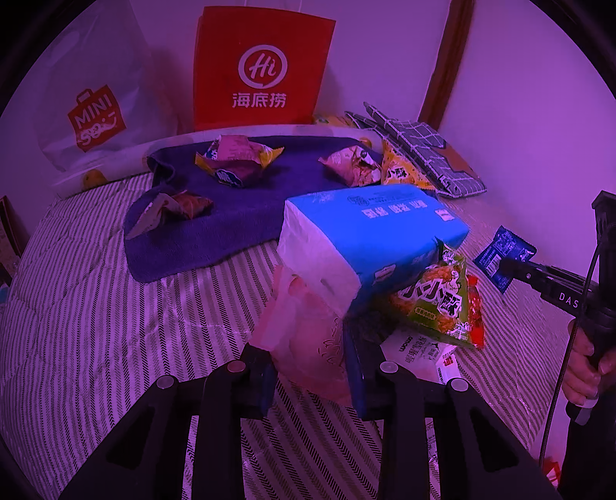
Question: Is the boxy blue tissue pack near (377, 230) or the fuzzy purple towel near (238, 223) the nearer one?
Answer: boxy blue tissue pack

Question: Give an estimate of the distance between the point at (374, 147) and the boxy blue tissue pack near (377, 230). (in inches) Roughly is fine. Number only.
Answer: 15

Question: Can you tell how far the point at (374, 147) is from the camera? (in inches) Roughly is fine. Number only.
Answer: 18

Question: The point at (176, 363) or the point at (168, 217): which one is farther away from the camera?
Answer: point at (168, 217)

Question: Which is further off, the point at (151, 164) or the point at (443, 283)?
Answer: point at (151, 164)

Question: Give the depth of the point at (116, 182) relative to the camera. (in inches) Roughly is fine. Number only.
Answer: 10

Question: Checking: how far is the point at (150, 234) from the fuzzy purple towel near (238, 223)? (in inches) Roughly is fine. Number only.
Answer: 3

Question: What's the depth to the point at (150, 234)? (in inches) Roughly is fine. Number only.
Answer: 6

